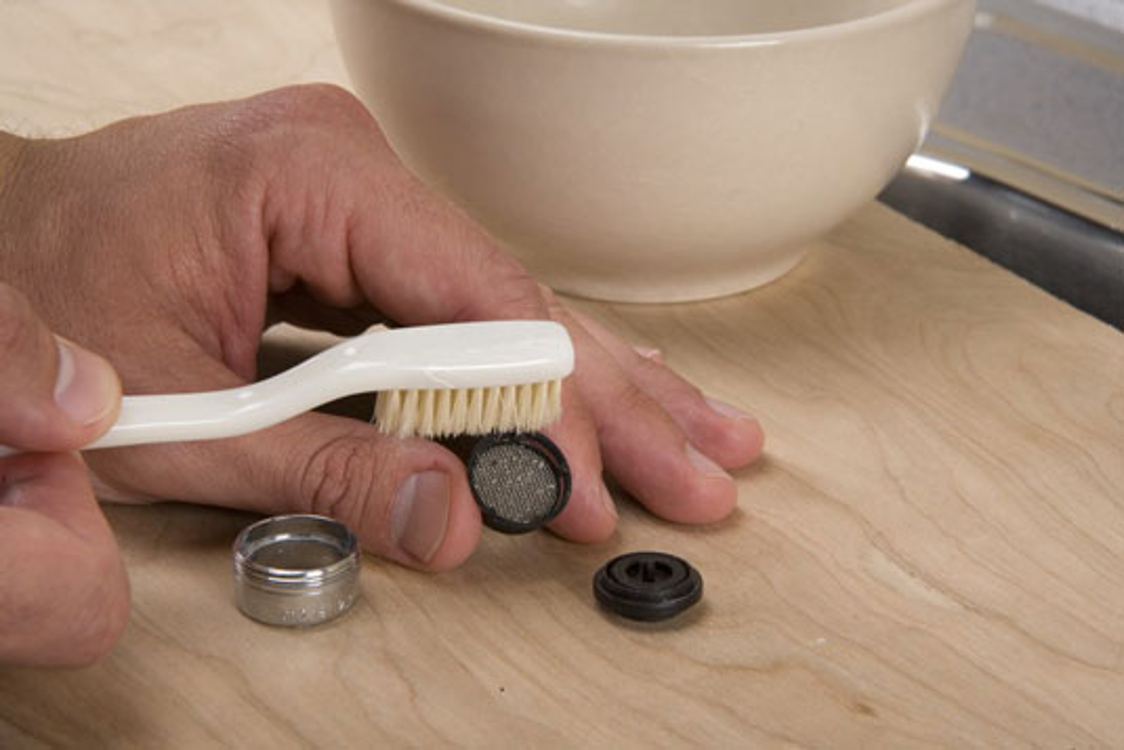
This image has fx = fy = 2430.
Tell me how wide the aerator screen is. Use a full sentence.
The aerator screen is roughly 2.1 cm across.
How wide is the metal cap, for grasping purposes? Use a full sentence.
For the metal cap, the width is 2.3 cm.
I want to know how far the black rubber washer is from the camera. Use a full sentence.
The estimated depth of the black rubber washer from the camera is 45.8 cm.
